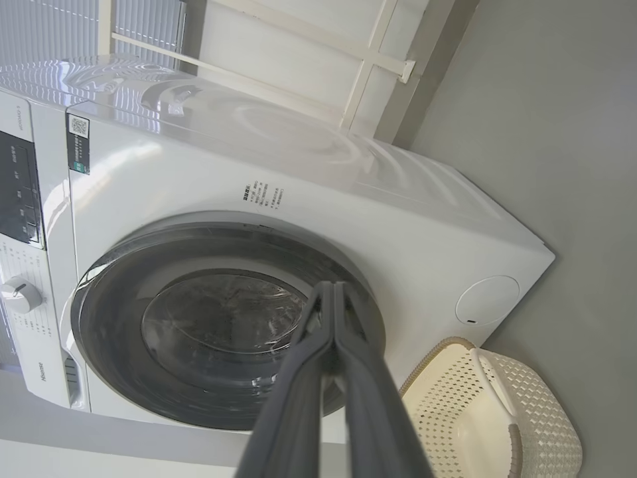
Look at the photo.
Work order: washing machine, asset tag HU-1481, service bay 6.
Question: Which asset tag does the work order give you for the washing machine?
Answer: The work order gives the asset tag as HU-1481.

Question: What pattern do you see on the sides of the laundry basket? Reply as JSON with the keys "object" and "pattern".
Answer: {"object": "laundry basket", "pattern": "rows of small holes"}

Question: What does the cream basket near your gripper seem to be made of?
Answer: The cream basket seems to be made of plastic.

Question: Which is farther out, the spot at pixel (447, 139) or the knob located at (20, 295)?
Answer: spot at pixel (447, 139)

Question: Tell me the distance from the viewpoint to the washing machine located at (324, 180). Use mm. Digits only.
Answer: 407

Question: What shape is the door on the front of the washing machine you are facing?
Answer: Round

